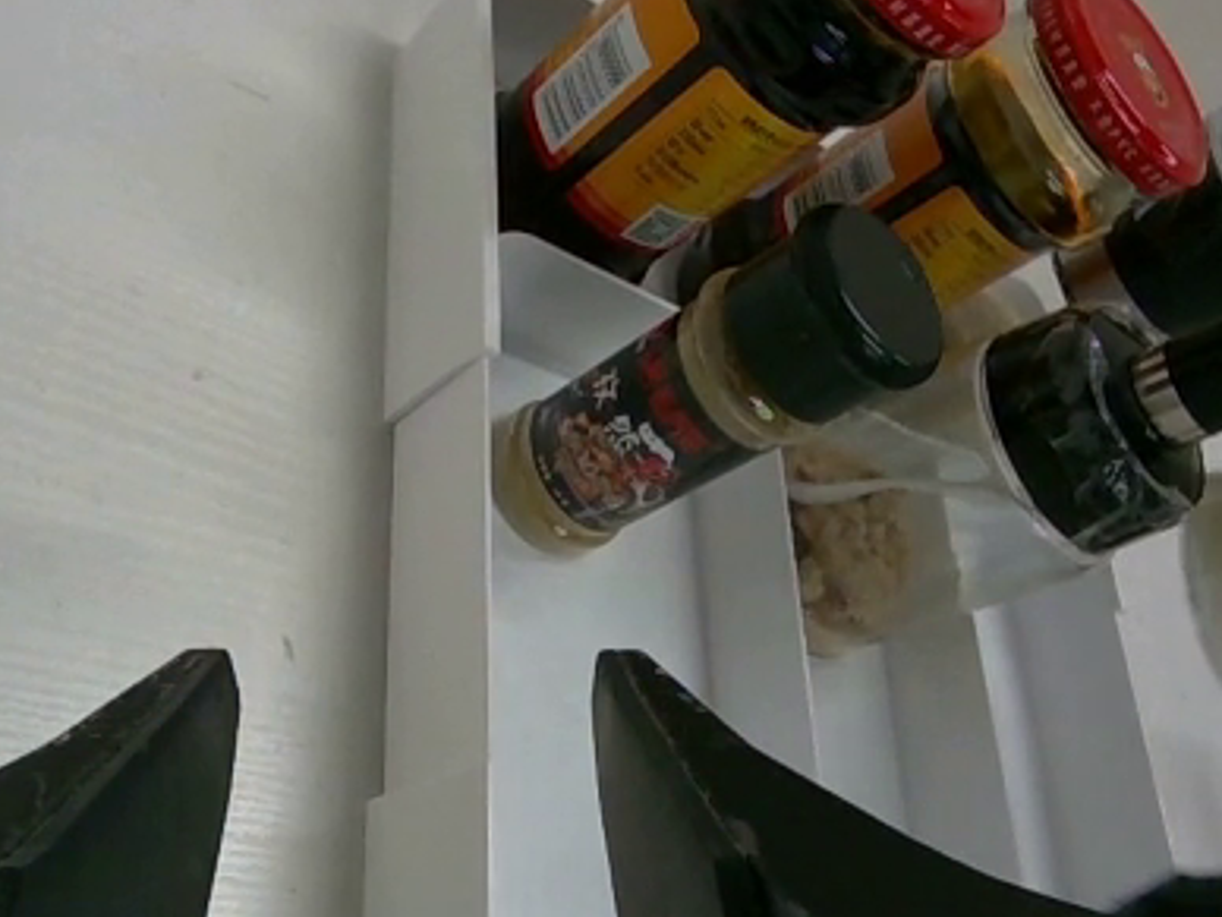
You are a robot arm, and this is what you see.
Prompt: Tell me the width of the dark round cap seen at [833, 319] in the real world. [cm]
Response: Close to 4.1 cm.

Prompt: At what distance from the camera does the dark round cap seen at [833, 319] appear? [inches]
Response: About 9.0 in from the camera.

